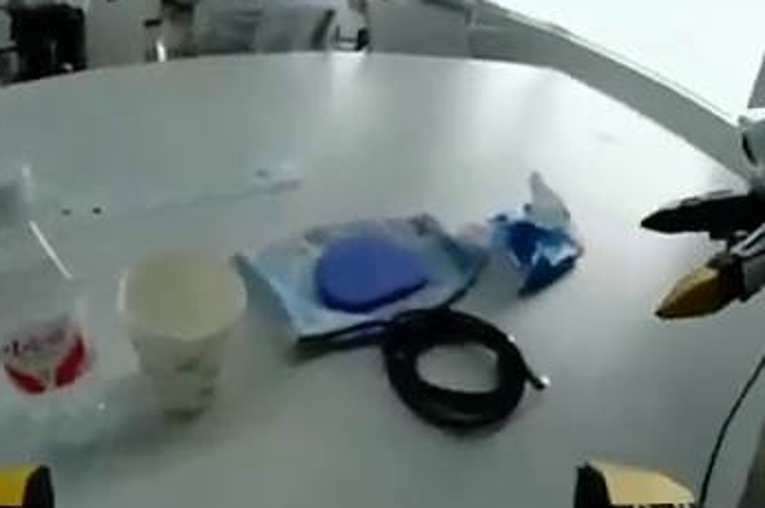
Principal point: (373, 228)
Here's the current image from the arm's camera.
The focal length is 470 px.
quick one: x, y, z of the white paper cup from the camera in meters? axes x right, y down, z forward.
(-0.092, 0.030, 0.268)
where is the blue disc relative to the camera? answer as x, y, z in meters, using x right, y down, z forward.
(0.022, 0.021, 0.393)
